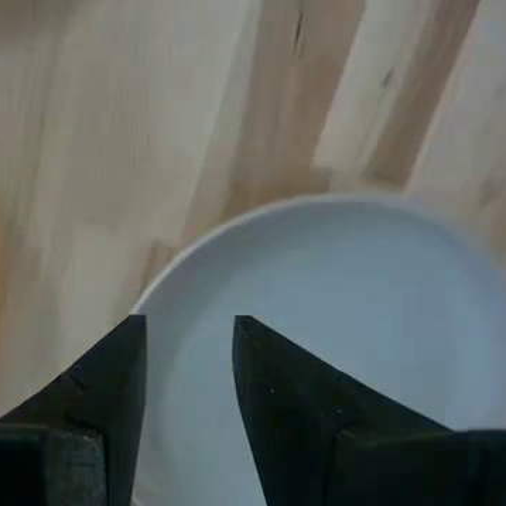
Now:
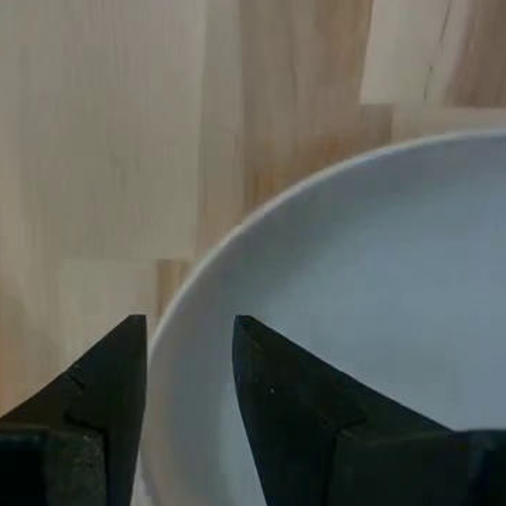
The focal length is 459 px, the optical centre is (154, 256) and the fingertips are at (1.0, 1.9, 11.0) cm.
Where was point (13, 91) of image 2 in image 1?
[81, 96]
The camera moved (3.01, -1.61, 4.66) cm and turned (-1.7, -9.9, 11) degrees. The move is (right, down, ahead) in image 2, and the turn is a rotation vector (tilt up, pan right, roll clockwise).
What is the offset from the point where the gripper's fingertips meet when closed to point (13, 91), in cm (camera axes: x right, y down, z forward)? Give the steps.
Same point in image 1: (81, 96)
Lens distortion: small
With the camera's turn undone = (81, 96) rotated by (1.7, 9.9, -11) degrees = (130, 93)
Parallax in x = 130 - 13 = 117 px
Pixels from centre = 130 - 154 = -24 px
Depth = (focal length * move right - pixels from centre * move ahead) / parallax = (459 * 3.01 - (-24) * 4.66) / 117 = (1381.59 - (-111.84)) / 117 = 1493.43 / 117 = 12.8 cm
Right of the camera = (x - centre x) * depth / focal length = (13 - 154) * 12.8 / 459 = -3.9 cm
Down from the camera = (y - centre y) * depth / focal length = (91 - 256) * 12.8 / 459 = -4.6 cm
Offset = (right, down, depth) - fingertips = (-3.9, -4.6, 12.8) - (1.0, 1.9, 11.0) = (-4.9, -6.5, 1.8) cm
If I closed now, would that point be between the fingertips? no
